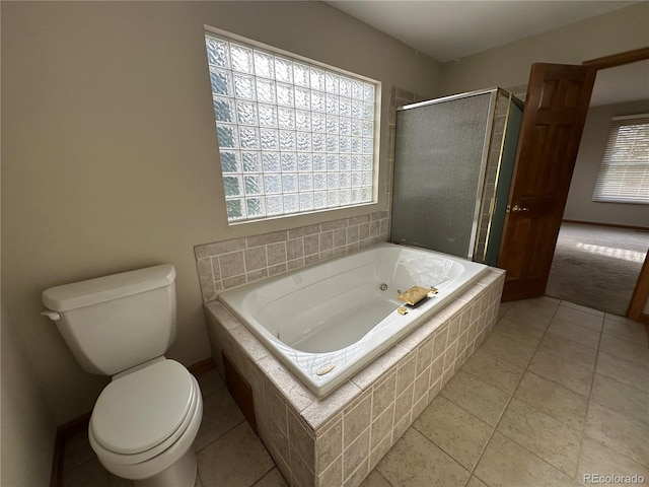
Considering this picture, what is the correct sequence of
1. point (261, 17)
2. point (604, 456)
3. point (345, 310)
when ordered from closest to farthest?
point (604, 456)
point (261, 17)
point (345, 310)

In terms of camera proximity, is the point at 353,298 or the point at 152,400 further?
the point at 353,298

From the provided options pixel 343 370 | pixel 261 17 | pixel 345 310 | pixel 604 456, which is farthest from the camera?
pixel 345 310

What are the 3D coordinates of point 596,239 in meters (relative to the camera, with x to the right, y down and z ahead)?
(4.75, -0.06, 4.45)

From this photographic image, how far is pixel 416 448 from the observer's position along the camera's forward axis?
1179 mm

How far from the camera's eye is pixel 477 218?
77.3 inches

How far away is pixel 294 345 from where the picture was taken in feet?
5.48

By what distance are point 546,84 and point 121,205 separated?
2969 millimetres

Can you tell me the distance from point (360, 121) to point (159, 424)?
2.29 m

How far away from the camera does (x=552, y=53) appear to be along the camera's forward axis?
2104mm

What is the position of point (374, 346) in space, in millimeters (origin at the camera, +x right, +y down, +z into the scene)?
(210, 431, 1067)

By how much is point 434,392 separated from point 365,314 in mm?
715

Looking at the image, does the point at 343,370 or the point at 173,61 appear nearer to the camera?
the point at 343,370

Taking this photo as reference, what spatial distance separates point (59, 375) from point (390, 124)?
9.00 feet

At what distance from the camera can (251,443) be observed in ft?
4.02

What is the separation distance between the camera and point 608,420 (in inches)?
50.7

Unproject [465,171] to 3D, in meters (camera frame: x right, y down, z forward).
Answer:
(1.09, -0.55, 1.97)

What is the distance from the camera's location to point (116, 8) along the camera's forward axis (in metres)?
1.07

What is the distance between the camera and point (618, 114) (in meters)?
4.96

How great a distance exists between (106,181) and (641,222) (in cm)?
829

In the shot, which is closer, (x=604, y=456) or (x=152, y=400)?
(x=152, y=400)

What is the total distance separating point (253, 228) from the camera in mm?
1642

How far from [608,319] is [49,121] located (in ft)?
12.5
